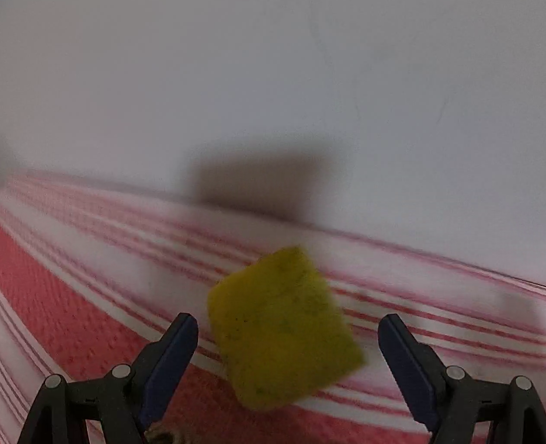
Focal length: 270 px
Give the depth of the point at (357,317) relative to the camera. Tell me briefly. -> The distance between the lens and the point at (357,317) is 16.9 cm.
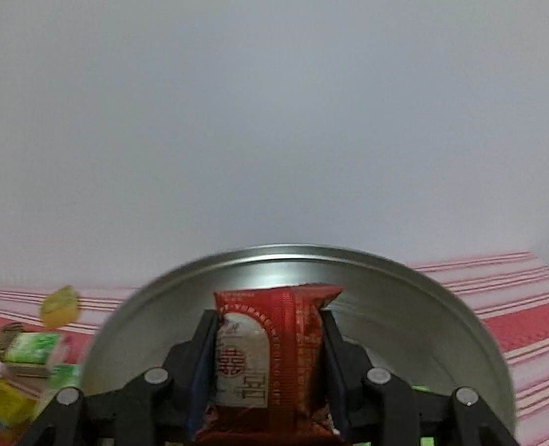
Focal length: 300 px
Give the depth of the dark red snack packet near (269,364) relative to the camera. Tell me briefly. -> The distance between the lens and the dark red snack packet near (269,364) is 8.7 cm.
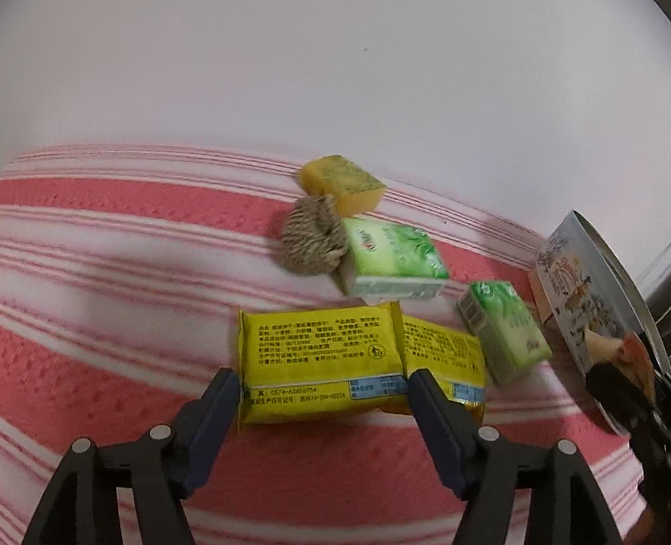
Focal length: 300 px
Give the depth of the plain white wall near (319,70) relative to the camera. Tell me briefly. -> The distance between the lens and the plain white wall near (319,70) is 22.2 cm.
